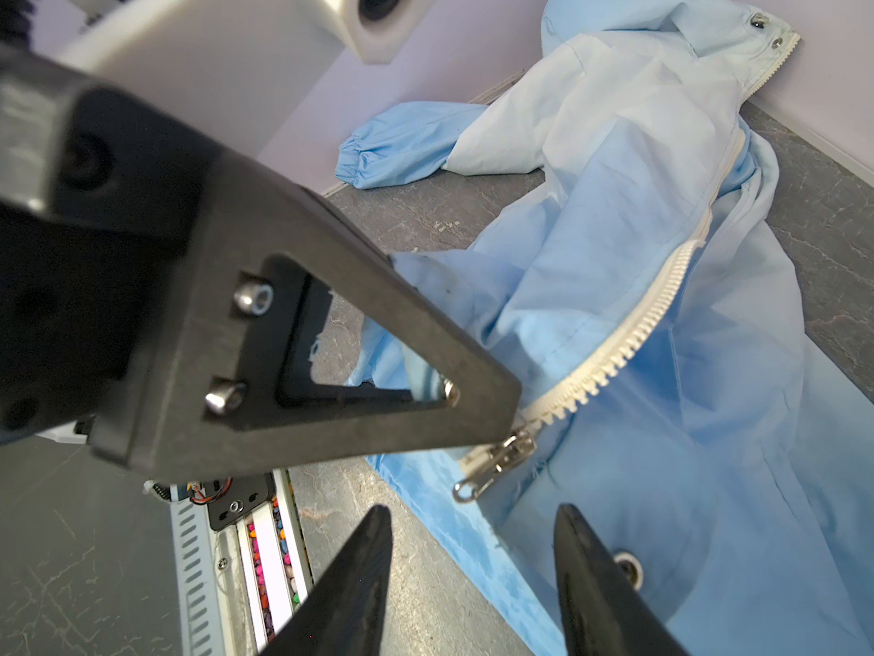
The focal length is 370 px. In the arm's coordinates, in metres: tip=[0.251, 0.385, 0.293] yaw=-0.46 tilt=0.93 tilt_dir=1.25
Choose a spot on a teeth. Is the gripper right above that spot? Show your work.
Teeth: at (621, 351)
Where the gripper would land: (521, 512)
Gap right in the image ≈ 0.044 m
Gap up in the image ≈ 0.038 m
Image right, in the arm's axes = (cos(yaw), sin(yaw)) = (cos(-0.46), sin(-0.46)) = (0.896, -0.444)
Image up, in the arm's axes = (-sin(yaw), cos(yaw)) = (0.444, 0.896)
Move = gap right × image right + gap up × image up = 0.044 × (0.896, -0.444) + 0.038 × (0.444, 0.896) = (0.056, 0.015) m
Target = tip + move = (0.251, 0.385) + (0.056, 0.015) = (0.307, 0.400) m
Distance to move = √(0.056² + 0.015²) = 0.058 m
Lined up (within 0.02 m)? 0.058 ≥ 0.02, so no
